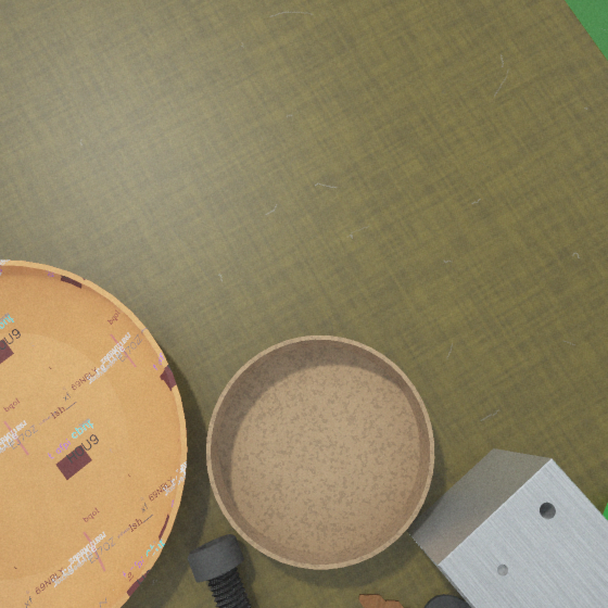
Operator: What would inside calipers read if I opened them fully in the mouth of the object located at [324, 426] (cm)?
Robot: 10.4 cm
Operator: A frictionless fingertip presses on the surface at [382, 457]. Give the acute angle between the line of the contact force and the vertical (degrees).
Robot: 0 degrees
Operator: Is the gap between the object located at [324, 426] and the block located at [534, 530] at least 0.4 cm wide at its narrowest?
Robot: Yes
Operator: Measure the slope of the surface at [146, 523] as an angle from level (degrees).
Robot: 31 degrees
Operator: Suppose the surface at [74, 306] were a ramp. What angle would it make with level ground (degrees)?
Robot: 30 degrees
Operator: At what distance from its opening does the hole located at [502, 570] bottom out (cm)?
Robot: 0.4 cm
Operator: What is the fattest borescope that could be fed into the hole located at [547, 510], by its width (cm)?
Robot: 0.6 cm
